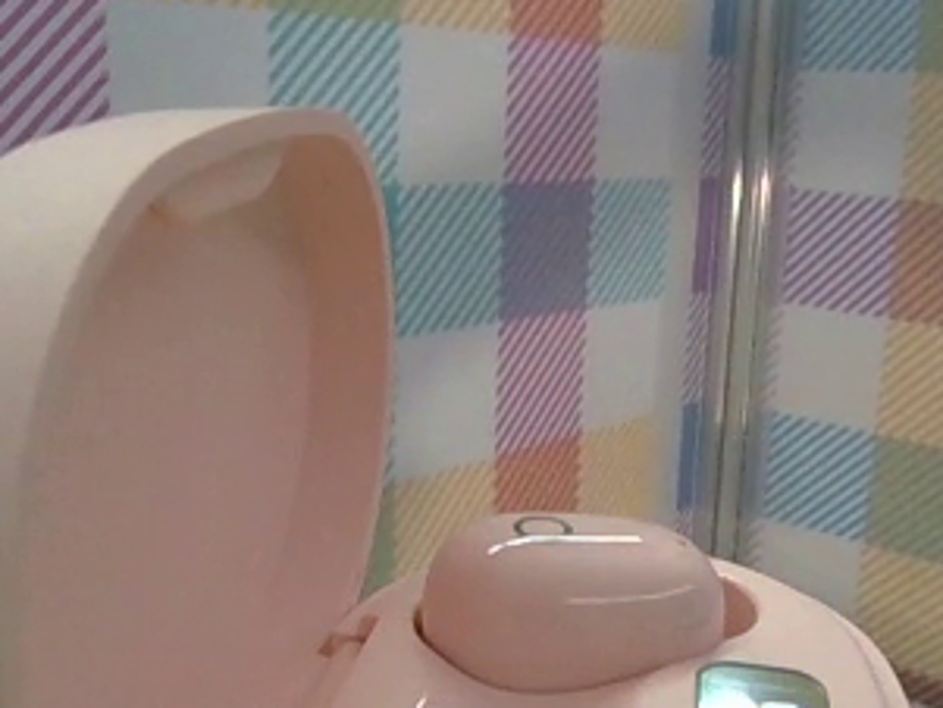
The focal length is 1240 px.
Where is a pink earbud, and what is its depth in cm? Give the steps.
Pixel: (540, 599)
Endpoints: (421, 603), (722, 603)
Span in the image = 722 - 421 = 301 px
Actual span: about 2.1 cm
Distance = focal length * actual span / span in the image = 1240 * 2.1 / 301 = 8.7 cm
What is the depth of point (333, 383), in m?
0.086
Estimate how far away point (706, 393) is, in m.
0.984
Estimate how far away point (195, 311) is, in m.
0.067
